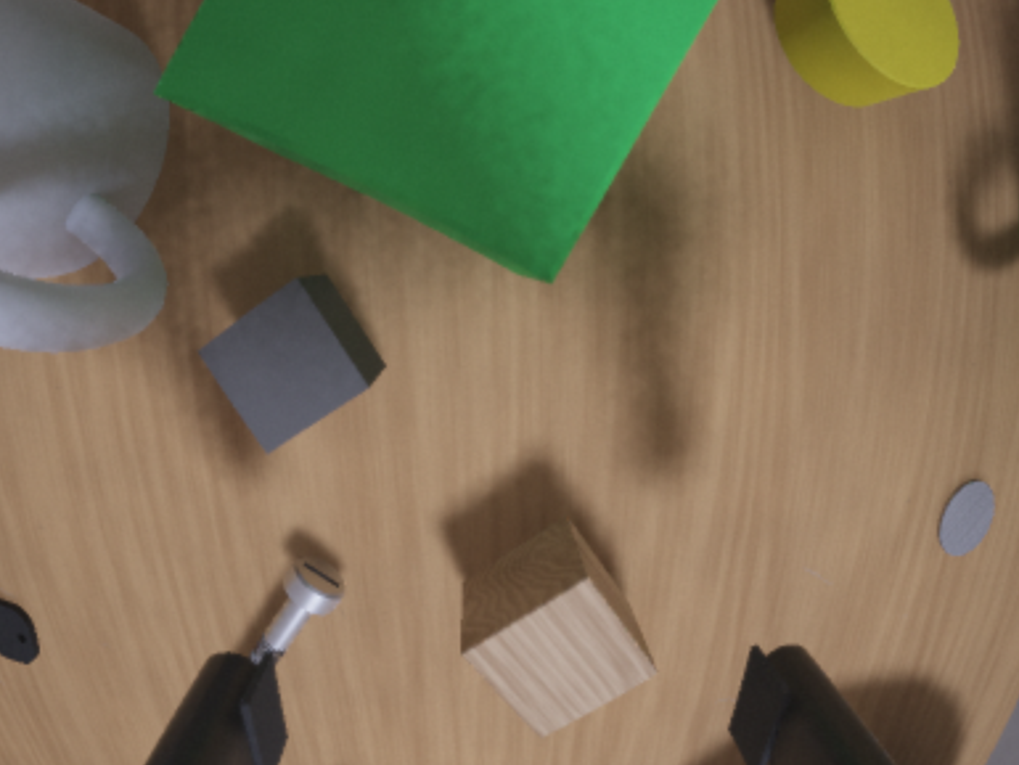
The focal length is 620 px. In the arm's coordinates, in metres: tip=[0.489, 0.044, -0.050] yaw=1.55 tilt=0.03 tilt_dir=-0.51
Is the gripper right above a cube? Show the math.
Cube: at (551, 631)
Where the gripper would land: (510, 629)
Error right in the image ≈ 0.008 m
Error up in the image ≈ -0.001 m
Image right, in the arm's axes = (cos(yaw), sin(yaw)) = (cos(1.55), sin(1.55)) = (0.021, 1.000)
Image up, in the arm's axes = (-sin(yaw), cos(yaw)) = (-1.000, 0.021)
Move = error right × image right + error up × image up = 0.008 × (0.021, 1.000) + (-0.001) × (-1.000, 0.021) = (0.001, 0.008) m
Goal = tip + move = (0.489, 0.044) + (0.001, 0.008) = (0.490, 0.052) m
Distance to move = √(0.001² + 0.008²) = 0.008 m
Lined up (within 0.02 m)? 0.008 < 0.02, so yes
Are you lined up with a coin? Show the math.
Coin: at (964, 517)
Where the gripper would land: (510, 629)
Error right in the image ≈ 0.148 m
Error up in the image ≈ 0.011 m
Image right, in the arm's axes = (cos(yaw), sin(yaw)) = (cos(1.55), sin(1.55)) = (0.021, 1.000)
Image up, in the arm's axes = (-sin(yaw), cos(yaw)) = (-1.000, 0.021)
Move = error right × image right + error up × image up = 0.148 × (0.021, 1.000) + 0.011 × (-1.000, 0.021) = (-0.008, 0.148) m
Goal = tip + move = (0.489, 0.044) + (-0.008, 0.148) = (0.481, 0.192) m
Distance to move = √((-0.008)² + 0.148²) = 0.148 m
Lined up (within 0.02 m)? 0.148 ≥ 0.02, so no
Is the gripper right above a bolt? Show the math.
Bolt: at (308, 596)
Where the gripper would land: (510, 629)
Error right in the image ≈ -0.048 m
Error up in the image ≈ -0.004 m
Image right, in the arm's axes = (cos(yaw), sin(yaw)) = (cos(1.55), sin(1.55)) = (0.021, 1.000)
Image up, in the arm's axes = (-sin(yaw), cos(yaw)) = (-1.000, 0.021)
Move = error right × image right + error up × image up = -0.048 × (0.021, 1.000) + (-0.004) × (-1.000, 0.021) = (0.003, -0.048) m
Goal = tip + move = (0.489, 0.044) + (0.003, -0.048) = (0.492, -0.004) m
Distance to move = √(0.003² + (-0.048)²) = 0.048 m
Lined up (within 0.02 m)? 0.048 ≥ 0.02, so no
